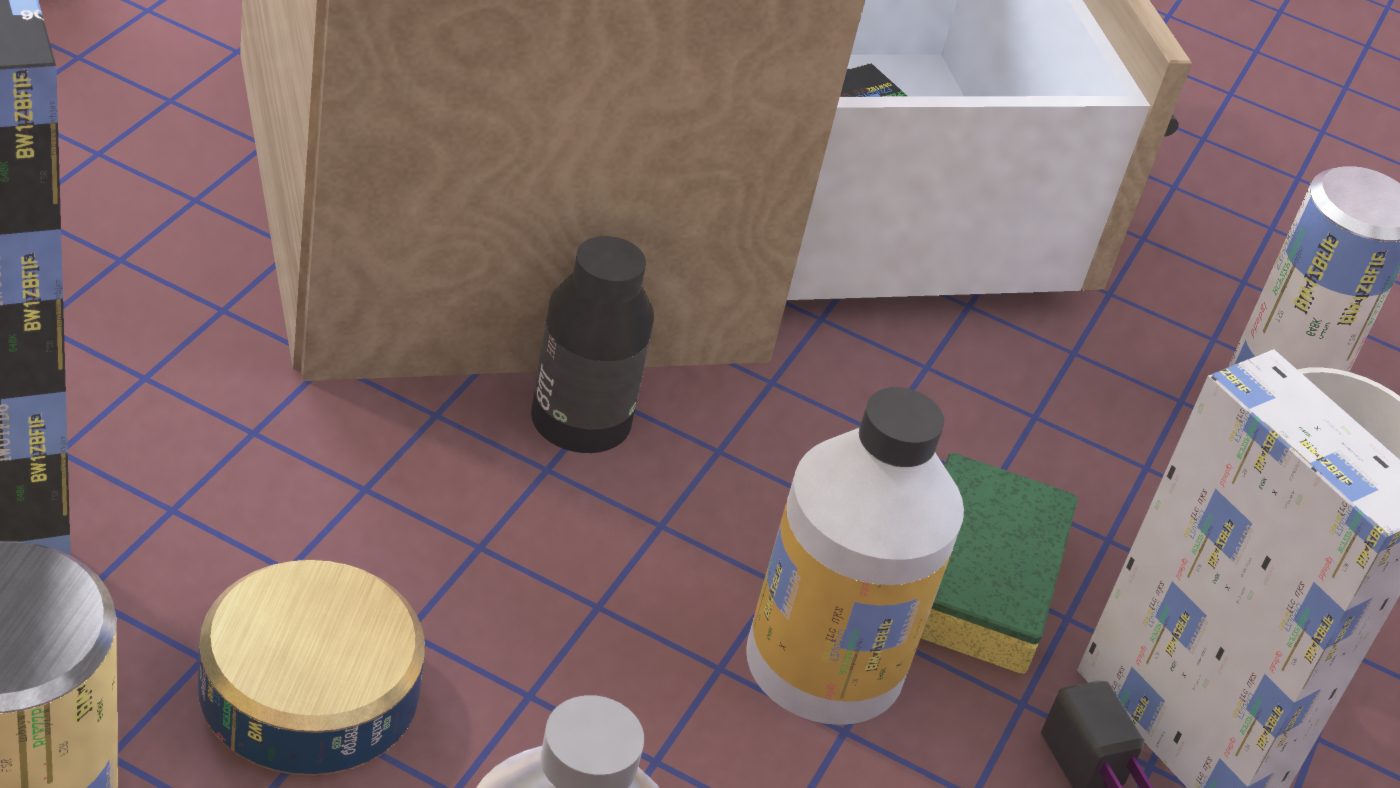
Operator: Depth estimate for the can at pixel (1329, 272), please. Give it in m.
Robot: Around 1.004m.
Operator: Depth-wise, the spot at pixel (219, 67) or the spot at pixel (901, 504): which comes first?
Robot: The spot at pixel (901, 504).
Operator: In this picture, how far from the camera is the bottle at pixel (857, 564)? Give it in m.
Robot: Around 0.832m.
Operator: The sponge at pixel (1000, 565) — depth? Give it in m.
Robot: Around 0.941m.
Operator: which of the spot at pixel (401, 78) and the spot at pixel (1373, 353) does the camera see from farther away
Robot: The spot at pixel (1373, 353).
Operator: Estimate the distance between the camera and the spot at pixel (133, 745). Give it in m.
Robot: Around 0.828m.
Operator: the spot at pixel (587, 278) vs the spot at pixel (1180, 146), which is further away
Robot: The spot at pixel (1180, 146).
